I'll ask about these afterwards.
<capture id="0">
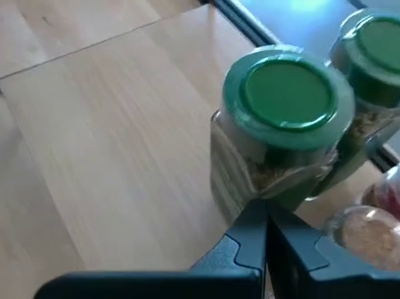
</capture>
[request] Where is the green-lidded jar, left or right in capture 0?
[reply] Right
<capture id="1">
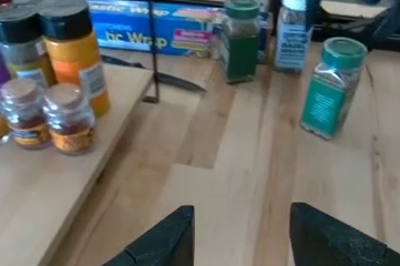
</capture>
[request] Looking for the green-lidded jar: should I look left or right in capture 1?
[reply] Right
